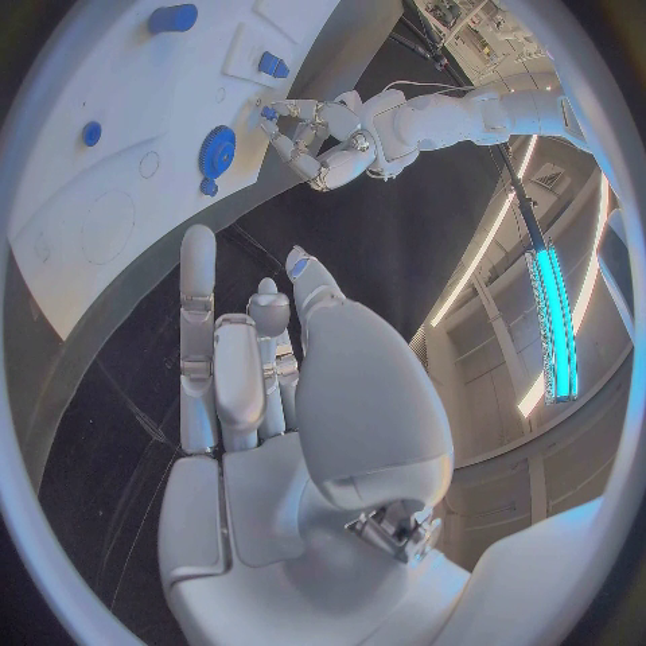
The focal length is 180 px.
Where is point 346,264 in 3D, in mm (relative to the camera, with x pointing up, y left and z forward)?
(259, -167, 986)

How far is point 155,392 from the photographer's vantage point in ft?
1.685

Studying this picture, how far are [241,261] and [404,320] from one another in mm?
1067

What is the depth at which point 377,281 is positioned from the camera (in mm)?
1035

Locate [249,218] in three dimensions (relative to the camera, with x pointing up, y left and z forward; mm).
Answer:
(481, 385, 947)

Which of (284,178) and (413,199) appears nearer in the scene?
(284,178)

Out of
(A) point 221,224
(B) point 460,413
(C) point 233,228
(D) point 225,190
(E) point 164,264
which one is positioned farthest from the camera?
(B) point 460,413

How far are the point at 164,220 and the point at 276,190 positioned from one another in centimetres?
41.4

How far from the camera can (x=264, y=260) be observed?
986 mm

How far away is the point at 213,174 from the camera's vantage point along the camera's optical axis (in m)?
0.191

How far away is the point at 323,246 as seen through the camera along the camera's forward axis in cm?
94.9

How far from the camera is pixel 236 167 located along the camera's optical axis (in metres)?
0.250

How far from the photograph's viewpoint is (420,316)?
113.8 centimetres

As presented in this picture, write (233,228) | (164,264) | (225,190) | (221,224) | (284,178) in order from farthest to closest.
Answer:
1. (233,228)
2. (284,178)
3. (221,224)
4. (225,190)
5. (164,264)

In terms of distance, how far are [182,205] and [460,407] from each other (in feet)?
8.819

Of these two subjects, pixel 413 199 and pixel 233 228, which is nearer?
pixel 413 199

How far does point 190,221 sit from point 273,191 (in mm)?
337

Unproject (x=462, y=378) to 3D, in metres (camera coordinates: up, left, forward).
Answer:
(-0.646, -2.097, 2.082)

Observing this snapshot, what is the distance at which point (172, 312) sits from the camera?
0.638 metres

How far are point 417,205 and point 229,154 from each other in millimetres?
936

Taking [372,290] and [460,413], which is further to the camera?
[460,413]

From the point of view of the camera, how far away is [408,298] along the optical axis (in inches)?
42.62

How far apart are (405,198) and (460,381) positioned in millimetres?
2267
